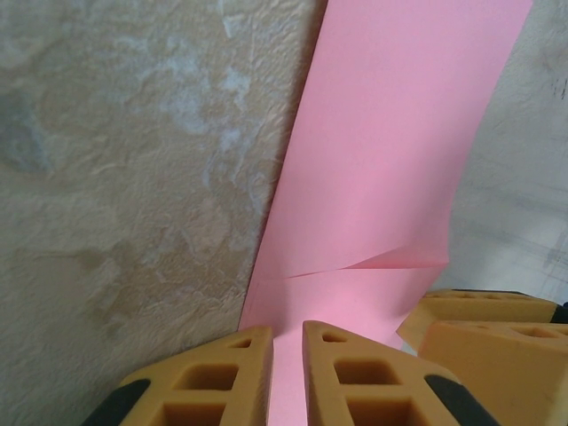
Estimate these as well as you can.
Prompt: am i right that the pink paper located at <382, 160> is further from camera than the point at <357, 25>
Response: yes

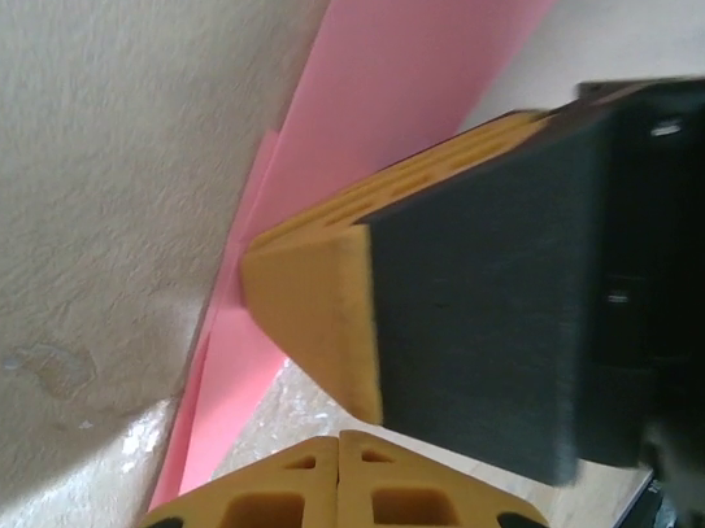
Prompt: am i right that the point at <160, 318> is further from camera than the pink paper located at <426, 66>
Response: no

